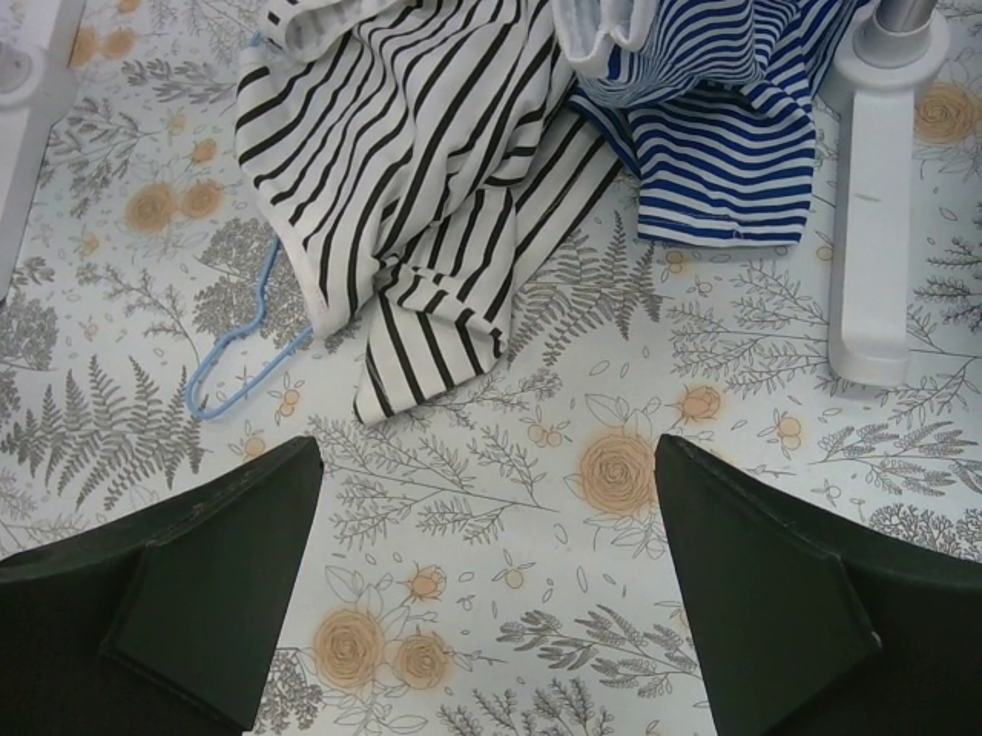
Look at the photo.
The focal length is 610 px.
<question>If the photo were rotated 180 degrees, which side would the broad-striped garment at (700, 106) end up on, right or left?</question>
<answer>Left</answer>
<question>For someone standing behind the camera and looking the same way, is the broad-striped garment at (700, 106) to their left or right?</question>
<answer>Right</answer>
